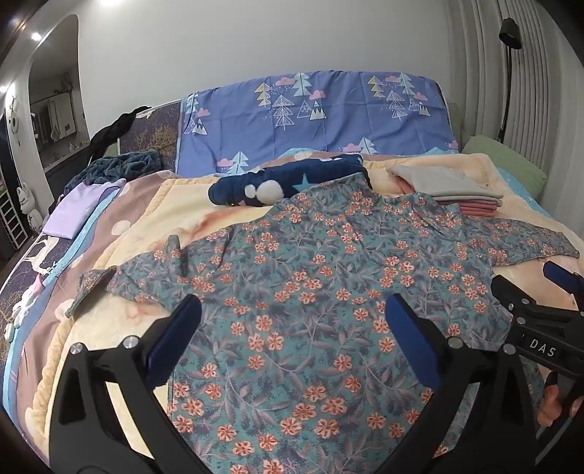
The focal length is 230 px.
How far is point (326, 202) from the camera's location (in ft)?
1.391

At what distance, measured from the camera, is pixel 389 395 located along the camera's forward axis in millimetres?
154

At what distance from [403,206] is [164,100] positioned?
4.520 ft

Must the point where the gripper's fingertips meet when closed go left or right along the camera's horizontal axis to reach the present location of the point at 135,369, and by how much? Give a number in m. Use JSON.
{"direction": "left", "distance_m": 0.049}

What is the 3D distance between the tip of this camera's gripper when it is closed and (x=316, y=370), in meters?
0.117

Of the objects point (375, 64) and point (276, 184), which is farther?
point (375, 64)

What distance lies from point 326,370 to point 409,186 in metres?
0.467

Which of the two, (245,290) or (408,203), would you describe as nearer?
(245,290)

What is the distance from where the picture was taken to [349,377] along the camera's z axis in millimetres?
175

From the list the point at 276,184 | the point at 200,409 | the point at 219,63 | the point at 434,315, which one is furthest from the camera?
the point at 219,63

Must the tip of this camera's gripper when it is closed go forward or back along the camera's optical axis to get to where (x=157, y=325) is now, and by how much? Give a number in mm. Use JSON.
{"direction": "back", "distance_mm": 55}

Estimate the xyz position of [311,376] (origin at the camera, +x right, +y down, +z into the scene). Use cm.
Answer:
(1.8, 13.8, 18.3)

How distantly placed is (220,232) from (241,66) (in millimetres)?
1073

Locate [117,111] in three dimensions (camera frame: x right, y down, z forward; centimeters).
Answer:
(-118.8, -82.3, 101.4)

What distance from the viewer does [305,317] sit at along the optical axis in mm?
236

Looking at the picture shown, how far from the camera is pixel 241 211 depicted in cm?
46.1

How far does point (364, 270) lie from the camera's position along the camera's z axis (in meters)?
0.296

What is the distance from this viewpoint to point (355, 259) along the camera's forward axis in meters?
0.314

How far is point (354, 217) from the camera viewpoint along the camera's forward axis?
15.36 inches

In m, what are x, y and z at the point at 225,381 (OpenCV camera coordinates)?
(-0.066, 0.148, 0.180)

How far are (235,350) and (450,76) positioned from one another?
186.6cm

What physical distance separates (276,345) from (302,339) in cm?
2.8

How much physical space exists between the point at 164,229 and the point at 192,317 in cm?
44.1

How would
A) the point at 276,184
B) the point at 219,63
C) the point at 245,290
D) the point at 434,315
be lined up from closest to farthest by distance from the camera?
the point at 434,315 < the point at 245,290 < the point at 276,184 < the point at 219,63

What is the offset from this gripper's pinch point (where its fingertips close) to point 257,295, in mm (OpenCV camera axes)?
(-44, 45, 145)

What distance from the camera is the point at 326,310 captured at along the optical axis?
9.63 inches
